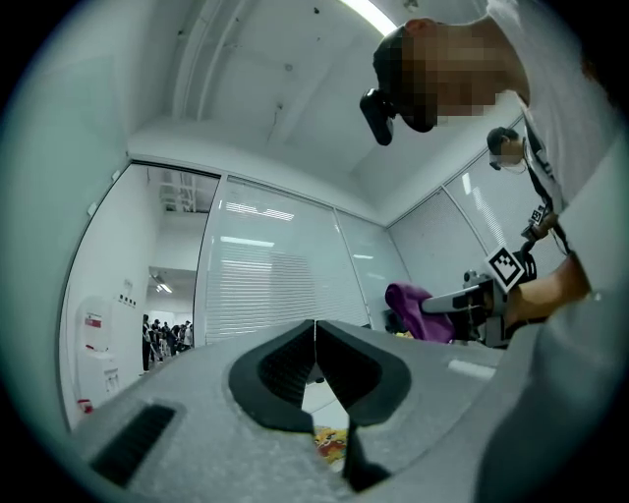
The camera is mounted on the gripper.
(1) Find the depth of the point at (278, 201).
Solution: 1.36 m
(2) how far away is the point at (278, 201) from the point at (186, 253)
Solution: 2.29 m
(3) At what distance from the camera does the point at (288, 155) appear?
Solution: 1.89 m
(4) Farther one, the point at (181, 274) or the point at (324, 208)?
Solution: the point at (181, 274)
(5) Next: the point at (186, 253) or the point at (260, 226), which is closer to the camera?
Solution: the point at (260, 226)
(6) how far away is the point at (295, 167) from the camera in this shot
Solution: 1.83 m
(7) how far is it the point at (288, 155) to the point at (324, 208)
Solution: 1.00 m
